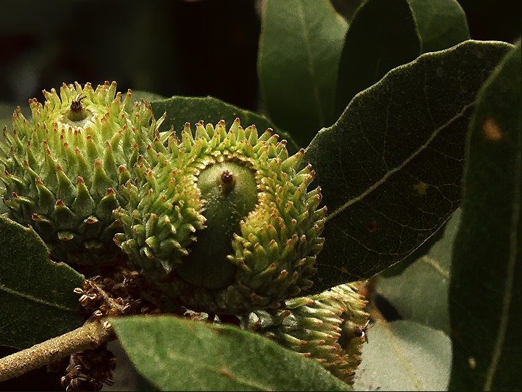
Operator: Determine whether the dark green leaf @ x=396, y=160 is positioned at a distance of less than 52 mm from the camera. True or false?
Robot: False
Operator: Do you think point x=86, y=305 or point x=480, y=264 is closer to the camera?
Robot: point x=480, y=264
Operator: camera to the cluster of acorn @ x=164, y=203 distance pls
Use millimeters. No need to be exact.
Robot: 119
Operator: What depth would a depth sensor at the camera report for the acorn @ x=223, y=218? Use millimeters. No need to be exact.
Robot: 118
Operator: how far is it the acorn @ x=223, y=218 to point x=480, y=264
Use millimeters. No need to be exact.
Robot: 28
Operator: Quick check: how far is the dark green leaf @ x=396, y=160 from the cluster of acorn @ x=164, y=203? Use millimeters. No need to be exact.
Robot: 28
